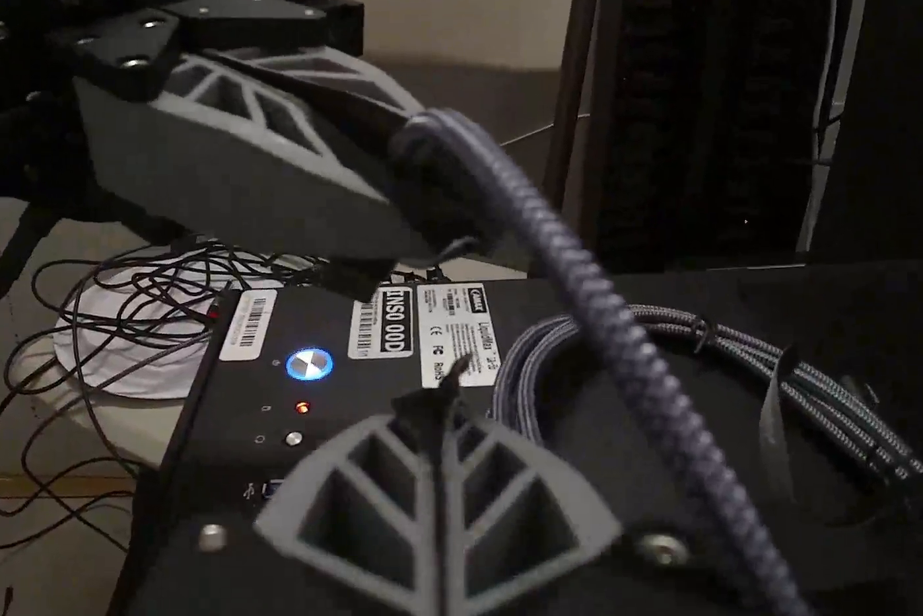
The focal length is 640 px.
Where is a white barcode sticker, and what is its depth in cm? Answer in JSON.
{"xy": [457, 328], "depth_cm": 26.5}
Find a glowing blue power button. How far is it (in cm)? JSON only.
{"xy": [310, 365], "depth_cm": 24.4}
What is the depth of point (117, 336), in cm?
57.0
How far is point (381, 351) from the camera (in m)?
0.253
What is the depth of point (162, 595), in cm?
6.6
